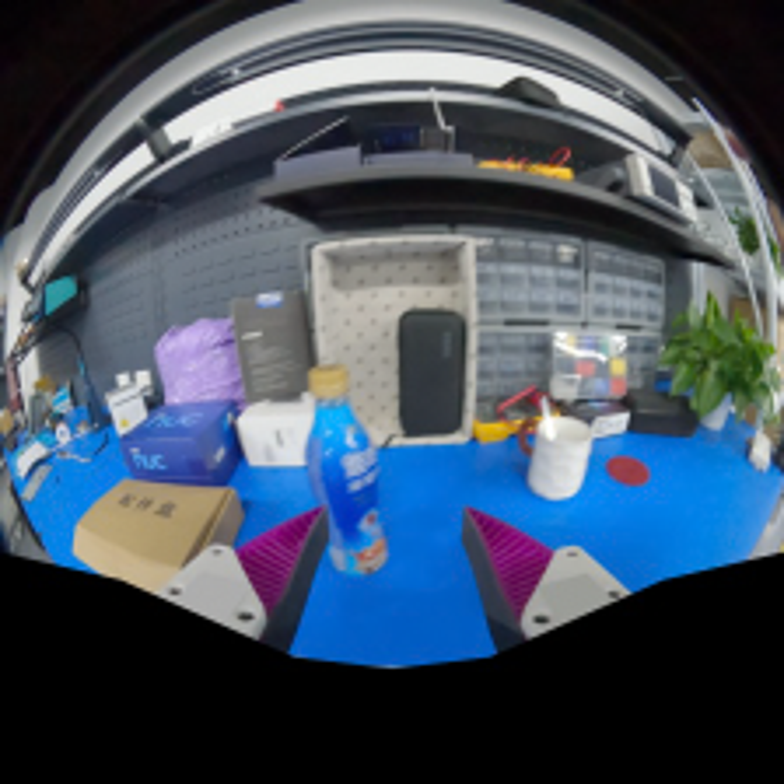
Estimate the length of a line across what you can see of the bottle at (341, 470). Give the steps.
Actual size ≈ 5.4 cm
Edge pixels: (309, 474), (375, 466)
Size in the image = √((375 - 309)² + (474 - 466)²) = 66 px
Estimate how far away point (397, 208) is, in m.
0.536
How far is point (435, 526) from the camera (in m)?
0.341
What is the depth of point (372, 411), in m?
0.585
